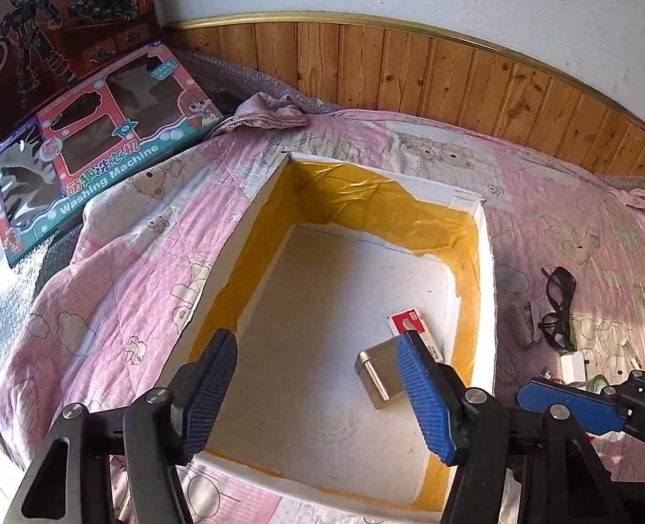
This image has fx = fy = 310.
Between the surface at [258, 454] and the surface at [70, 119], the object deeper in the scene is the surface at [70, 119].
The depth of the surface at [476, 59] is 18.4 in.
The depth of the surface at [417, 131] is 23.3 in.
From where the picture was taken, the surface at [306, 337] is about 12.9 in away.
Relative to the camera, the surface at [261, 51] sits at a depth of 21.9 in.
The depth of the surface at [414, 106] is 23.4 in.
